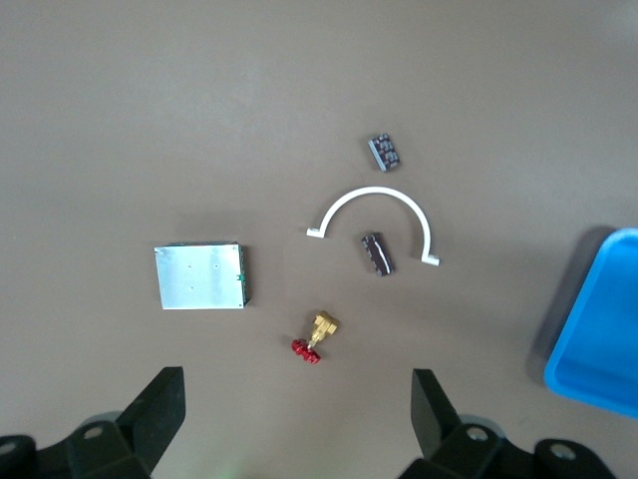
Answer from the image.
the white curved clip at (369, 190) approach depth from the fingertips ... 0.402 meters
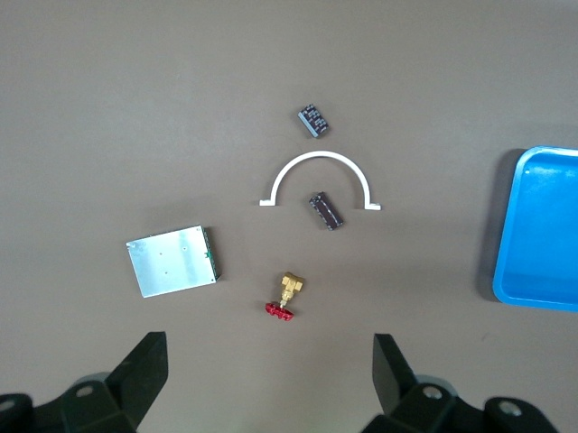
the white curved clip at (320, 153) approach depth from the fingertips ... 0.414 meters
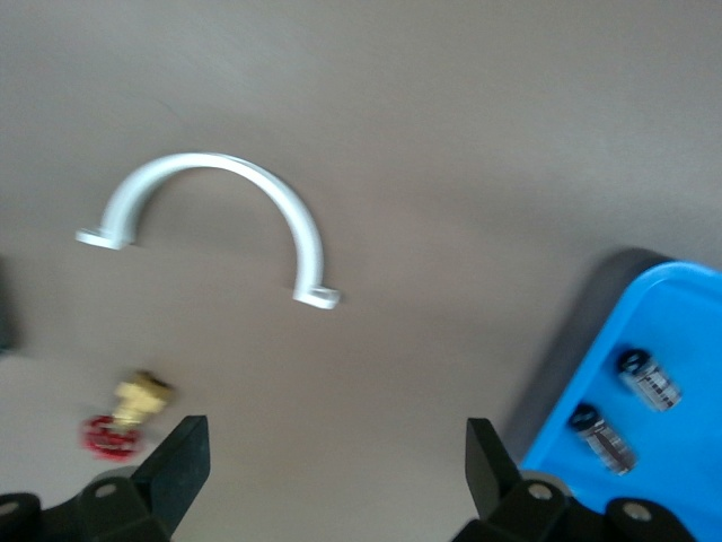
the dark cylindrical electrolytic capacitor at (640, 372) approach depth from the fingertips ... 0.178 meters
